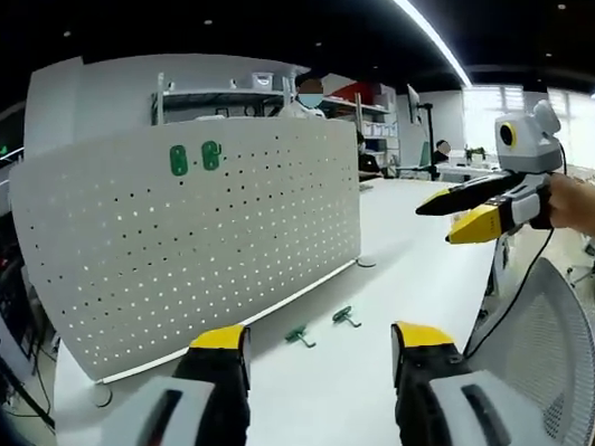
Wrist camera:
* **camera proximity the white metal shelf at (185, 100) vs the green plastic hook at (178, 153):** The green plastic hook
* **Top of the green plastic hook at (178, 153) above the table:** 33.0 cm
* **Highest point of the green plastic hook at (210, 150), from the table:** 32.8 cm
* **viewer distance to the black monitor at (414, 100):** 185.6 cm
